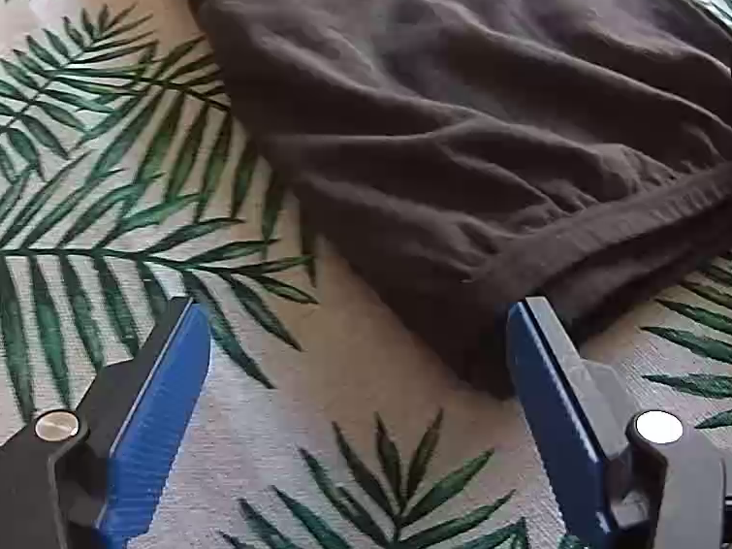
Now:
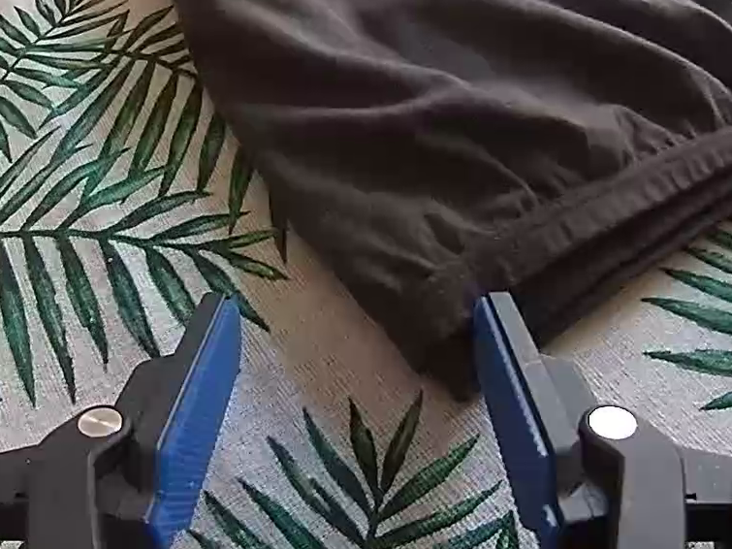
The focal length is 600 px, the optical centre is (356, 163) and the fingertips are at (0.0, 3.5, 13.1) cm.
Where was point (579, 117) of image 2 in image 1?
[593, 148]
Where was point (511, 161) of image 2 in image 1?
[534, 181]
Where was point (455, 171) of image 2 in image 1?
[484, 187]
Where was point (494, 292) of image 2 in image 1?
[530, 296]
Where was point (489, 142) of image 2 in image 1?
[513, 165]
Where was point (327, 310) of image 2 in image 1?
[354, 332]
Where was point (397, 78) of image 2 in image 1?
[424, 111]
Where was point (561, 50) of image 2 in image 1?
[572, 95]
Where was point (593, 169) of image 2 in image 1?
[606, 194]
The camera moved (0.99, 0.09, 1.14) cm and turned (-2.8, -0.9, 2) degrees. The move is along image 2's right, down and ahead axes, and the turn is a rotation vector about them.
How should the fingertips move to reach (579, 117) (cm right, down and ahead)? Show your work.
In image 1: (593, 148)
Lens distortion: too large to triangulate
Estimated depth ≈ 14.6 cm
Right of the camera ≈ 5.7 cm
Down from the camera ≈ -1.2 cm
From the fingertips = (right, down, depth) - fingertips = (5.7, -1.2, 14.6) - (0.0, 3.5, 13.1) = (5.7, -4.7, 1.5) cm
Between the fingers? no
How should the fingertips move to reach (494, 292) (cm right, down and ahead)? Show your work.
In image 1: (530, 296)
Lens distortion: too large to triangulate
Estimated depth ≈ 11.1 cm
Right of the camera = (x - centre x) × depth / focal length = (494 - 356) × 11.1 / 600 = 2.6 cm
Down from the camera = (y - centre y) × depth / focal length = (292 - 163) × 11.1 / 600 = 2.4 cm
From the fingertips = (right, down, depth) - fingertips = (2.6, 2.4, 11.1) - (0.0, 3.5, 13.1) = (2.6, -1.1, -2.0) cm
Between the fingers? maybe
